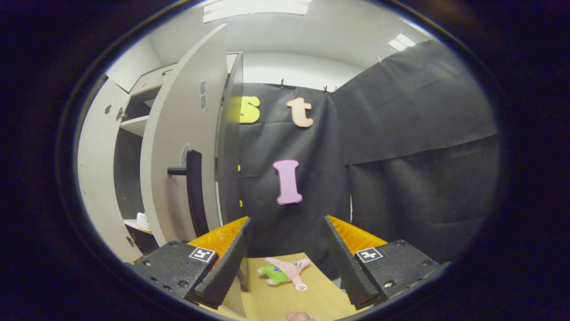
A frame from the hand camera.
**How far away does the point at (388, 220) sit from the point where this was shot?
A: 230.7 centimetres
B: 120.8 centimetres
C: 63.2 centimetres
D: 33.1 centimetres**
C

**How far away does the point at (348, 146) sit from the point where this was shot?
A: 195.0 centimetres
B: 134.8 centimetres
C: 64.4 centimetres
D: 93.2 centimetres**
D

**How far away does the point at (338, 117) sit from the point where this was shot?
A: 100.6 centimetres
B: 59.2 centimetres**
A

**How far away does the point at (333, 82) sit from the point where this was shot?
A: 67.4 centimetres
B: 183.6 centimetres
C: 111.2 centimetres**
C

